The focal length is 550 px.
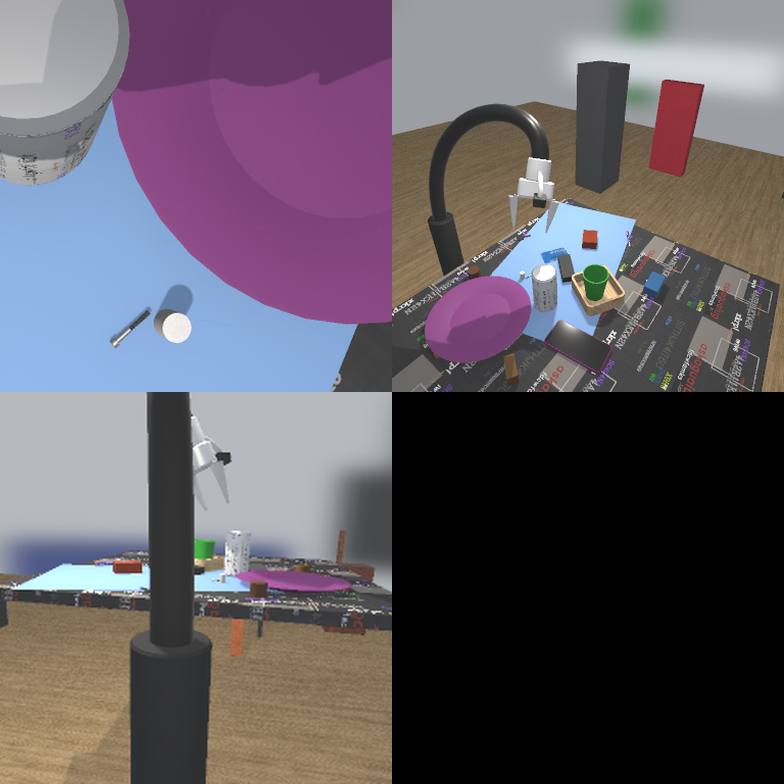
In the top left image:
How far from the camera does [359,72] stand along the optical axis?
1.072ft

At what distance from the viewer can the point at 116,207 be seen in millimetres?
284

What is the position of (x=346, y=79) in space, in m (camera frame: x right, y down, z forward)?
(0.085, -0.066, 0.324)

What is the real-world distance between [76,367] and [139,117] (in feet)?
0.422

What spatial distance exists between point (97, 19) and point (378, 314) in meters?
0.216

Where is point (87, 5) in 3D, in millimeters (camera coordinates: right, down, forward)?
(-33, -58, 166)

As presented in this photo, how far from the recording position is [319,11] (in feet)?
1.065

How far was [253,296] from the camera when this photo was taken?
28.1 cm

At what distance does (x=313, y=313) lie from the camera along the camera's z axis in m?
0.289

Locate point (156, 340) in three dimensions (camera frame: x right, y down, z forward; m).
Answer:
(-0.020, 0.074, 0.282)

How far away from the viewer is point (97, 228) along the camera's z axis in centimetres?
28.0

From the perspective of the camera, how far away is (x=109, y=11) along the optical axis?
168 millimetres

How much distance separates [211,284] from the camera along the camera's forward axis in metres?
0.293

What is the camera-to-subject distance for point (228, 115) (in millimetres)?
302
